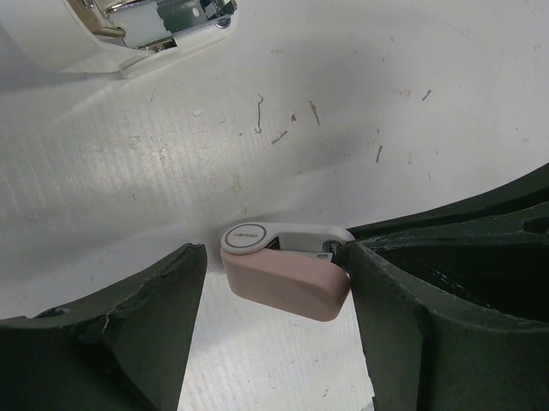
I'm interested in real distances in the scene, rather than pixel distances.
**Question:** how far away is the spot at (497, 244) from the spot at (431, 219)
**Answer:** Approximately 2.8 centimetres.

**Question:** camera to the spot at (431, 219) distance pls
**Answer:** Approximately 14.5 centimetres.

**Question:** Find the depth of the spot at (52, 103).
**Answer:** Approximately 13.2 centimetres.

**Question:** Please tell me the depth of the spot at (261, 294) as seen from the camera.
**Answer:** Approximately 15.3 centimetres.

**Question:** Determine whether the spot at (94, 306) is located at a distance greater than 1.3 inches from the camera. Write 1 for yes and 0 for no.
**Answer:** 1

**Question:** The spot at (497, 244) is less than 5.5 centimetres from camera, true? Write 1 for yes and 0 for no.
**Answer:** 0

